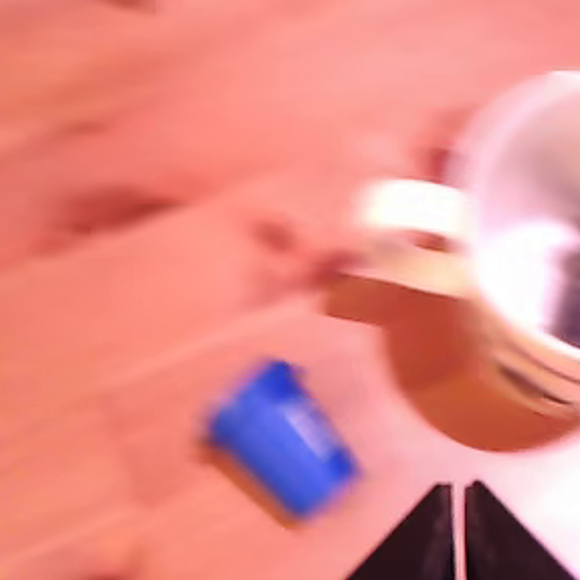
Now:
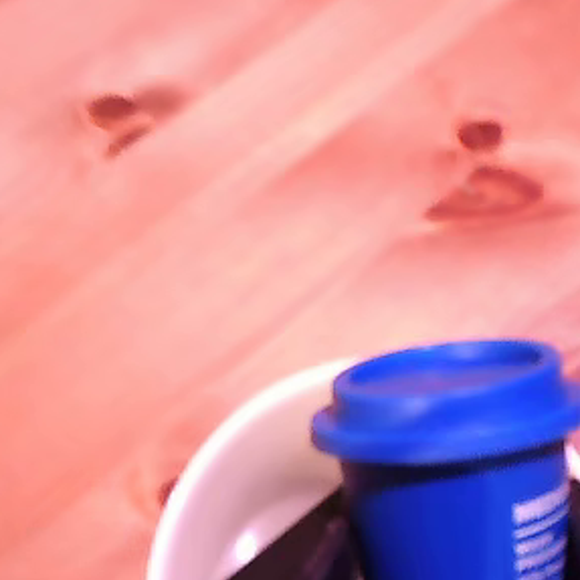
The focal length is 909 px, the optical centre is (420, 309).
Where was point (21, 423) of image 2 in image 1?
[327, 68]
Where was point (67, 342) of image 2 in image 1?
[374, 19]
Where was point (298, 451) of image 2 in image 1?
[571, 135]
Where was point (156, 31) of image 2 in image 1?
out of view
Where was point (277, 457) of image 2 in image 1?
[558, 133]
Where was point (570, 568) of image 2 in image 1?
on the gripper
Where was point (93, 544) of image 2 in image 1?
[362, 173]
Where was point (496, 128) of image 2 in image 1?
out of view
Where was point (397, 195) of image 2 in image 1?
out of view
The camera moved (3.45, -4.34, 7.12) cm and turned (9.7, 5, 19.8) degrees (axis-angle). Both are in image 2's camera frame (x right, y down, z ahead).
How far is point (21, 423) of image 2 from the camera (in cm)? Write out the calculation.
In image 1: (327, 68)
Lens distortion: small
Corrected for the turn = (327, 68) rotated by (-9.7, -5, -19.8) degrees = (201, 280)
Shift in x = 201 - 21 = 180 px
Pixels from centre = 201 - 420 = -219 px
Depth = (focal length * move right - pixels from centre * move ahead) / shift = (909 * 3.45 - (-219) * 7.12) / 180 = (3136.05 - (-1559.28)) / 180 = 4695.33 / 180 = 26.1 cm
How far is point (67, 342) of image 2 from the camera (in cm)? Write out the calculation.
In image 1: (374, 19)
Lens distortion: small
Corrected for the turn = (374, 19) rotated by (-9.7, -5, -19.8) degrees = (231, 221)
Shift in x = 231 - 67 = 164 px
Pixels from centre = 231 - 420 = -189 px
Depth = (focal length * move right - pixels from centre * move ahead) / shift = (909 * 3.45 - (-189) * 7.12) / 164 = (3136.05 - (-1345.68)) / 164 = 4481.73 / 164 = 27.3 cm
